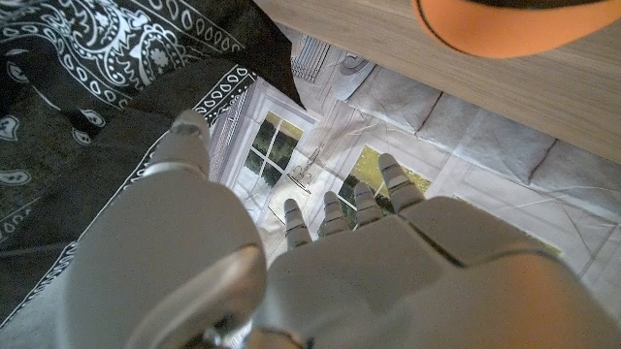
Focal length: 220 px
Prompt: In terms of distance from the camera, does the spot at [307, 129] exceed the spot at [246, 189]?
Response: no

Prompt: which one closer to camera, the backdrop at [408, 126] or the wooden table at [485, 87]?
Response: the wooden table

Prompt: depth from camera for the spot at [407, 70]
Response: ~433 mm

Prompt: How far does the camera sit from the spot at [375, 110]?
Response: ~500 mm

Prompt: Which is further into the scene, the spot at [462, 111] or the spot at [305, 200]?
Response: the spot at [305, 200]

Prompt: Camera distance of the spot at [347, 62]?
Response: ~555 mm

